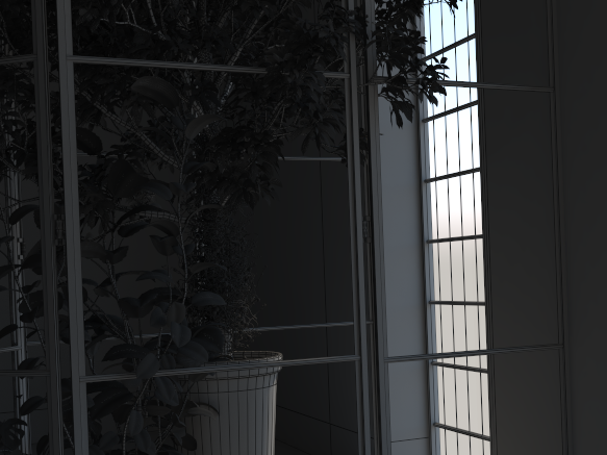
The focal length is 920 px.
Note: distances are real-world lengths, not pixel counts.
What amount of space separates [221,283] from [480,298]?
2.06m

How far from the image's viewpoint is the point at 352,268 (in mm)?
3651

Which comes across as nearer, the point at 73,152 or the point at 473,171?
the point at 73,152

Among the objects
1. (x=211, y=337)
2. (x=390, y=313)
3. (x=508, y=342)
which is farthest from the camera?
(x=390, y=313)

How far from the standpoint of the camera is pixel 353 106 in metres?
3.68

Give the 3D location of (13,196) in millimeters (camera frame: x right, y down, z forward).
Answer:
(-1443, -151, 4744)

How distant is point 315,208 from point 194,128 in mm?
4080

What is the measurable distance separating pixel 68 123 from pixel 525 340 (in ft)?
7.54

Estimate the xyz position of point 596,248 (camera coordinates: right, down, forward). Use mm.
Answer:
(1231, 86, 3813)

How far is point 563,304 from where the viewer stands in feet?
13.1

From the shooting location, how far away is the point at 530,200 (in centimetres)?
426

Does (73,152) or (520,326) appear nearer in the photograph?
(73,152)

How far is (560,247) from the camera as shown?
4.00m

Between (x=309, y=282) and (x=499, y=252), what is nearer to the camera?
(x=499, y=252)

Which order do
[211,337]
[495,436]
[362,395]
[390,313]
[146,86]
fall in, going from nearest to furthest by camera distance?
1. [146,86]
2. [362,395]
3. [211,337]
4. [495,436]
5. [390,313]

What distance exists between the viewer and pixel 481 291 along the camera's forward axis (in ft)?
18.8

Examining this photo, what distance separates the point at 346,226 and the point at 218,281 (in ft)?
8.57

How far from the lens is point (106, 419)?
901 cm

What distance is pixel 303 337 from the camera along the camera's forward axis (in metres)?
7.64

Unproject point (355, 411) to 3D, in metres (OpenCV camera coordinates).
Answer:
(0.38, 1.34, 6.67)

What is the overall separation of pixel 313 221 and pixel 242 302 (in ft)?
9.93

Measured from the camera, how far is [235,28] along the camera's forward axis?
451 centimetres

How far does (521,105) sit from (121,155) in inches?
73.3
